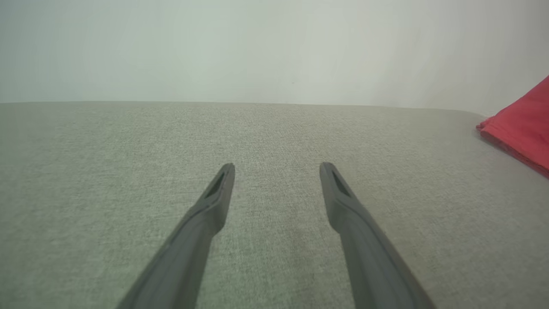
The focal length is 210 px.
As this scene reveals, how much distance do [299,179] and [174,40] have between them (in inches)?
15.04

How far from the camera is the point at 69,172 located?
0.467 ft

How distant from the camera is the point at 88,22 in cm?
33.0

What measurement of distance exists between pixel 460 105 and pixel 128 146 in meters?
0.921

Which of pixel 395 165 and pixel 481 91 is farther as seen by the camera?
pixel 481 91

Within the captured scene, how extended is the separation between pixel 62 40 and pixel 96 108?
9.00 inches

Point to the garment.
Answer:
(521, 128)

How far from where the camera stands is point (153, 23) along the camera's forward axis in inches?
14.05

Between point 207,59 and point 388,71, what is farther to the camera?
point 388,71

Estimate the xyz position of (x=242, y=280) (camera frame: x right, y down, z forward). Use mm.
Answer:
(-16, 59, 104)

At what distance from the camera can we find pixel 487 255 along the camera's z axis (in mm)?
135

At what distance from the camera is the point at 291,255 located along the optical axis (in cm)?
11.7

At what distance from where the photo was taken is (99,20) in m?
0.333

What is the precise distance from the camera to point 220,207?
83mm

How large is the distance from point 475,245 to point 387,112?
265mm

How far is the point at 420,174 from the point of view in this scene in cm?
19.7

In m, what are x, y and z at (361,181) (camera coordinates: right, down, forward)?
(0.074, 0.016, 0.177)

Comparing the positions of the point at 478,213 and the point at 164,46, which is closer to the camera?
the point at 478,213
